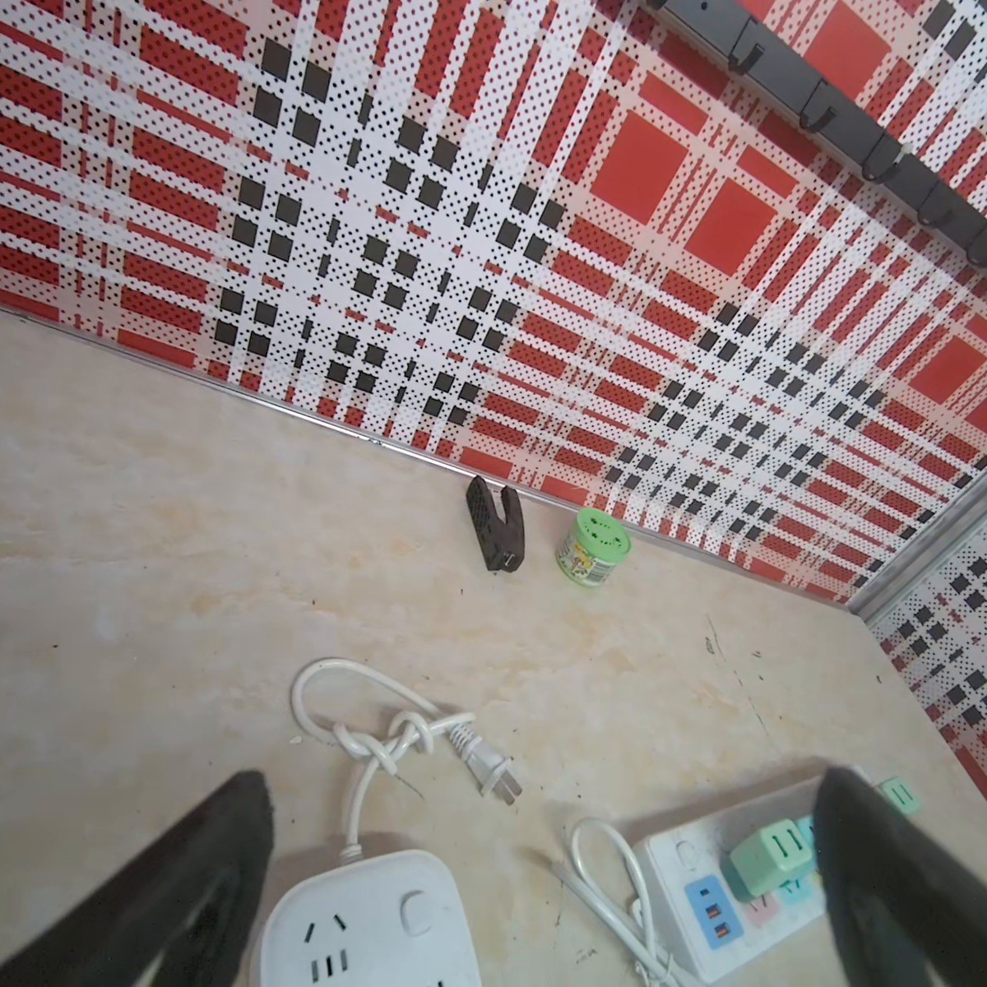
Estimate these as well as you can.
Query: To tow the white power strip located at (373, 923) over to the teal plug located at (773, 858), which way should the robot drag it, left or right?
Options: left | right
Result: right
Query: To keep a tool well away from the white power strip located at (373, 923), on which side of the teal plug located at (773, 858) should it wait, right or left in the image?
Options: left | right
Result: right
